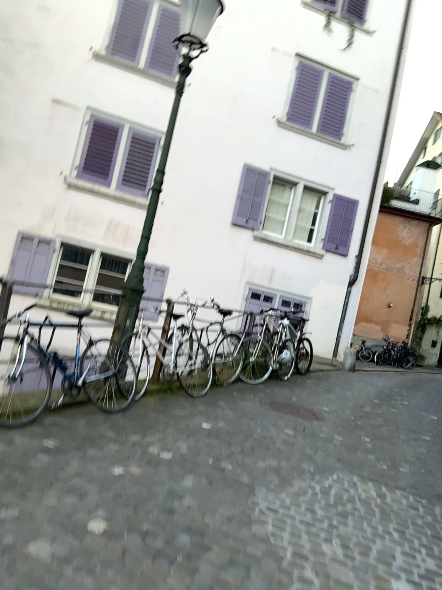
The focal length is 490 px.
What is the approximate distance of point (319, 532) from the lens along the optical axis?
2.75 m

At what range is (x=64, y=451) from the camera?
10.1ft

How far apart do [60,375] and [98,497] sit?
1.52 m

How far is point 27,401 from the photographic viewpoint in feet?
12.2

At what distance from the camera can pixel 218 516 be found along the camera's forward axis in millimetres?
2666

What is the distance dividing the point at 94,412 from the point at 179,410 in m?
0.90

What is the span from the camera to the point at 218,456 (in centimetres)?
361

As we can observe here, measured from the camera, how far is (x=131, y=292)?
4855 mm

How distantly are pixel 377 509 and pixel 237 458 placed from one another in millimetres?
1016

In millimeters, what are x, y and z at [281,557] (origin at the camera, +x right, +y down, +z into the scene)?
(296, 1315, 2408)

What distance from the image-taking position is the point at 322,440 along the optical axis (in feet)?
15.1

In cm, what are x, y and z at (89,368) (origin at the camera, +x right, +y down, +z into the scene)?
(-108, 66, 409)

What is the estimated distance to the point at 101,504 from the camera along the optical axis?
8.27ft

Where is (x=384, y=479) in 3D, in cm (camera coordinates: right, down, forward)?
(131, 152, 393)

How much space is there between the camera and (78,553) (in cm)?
208
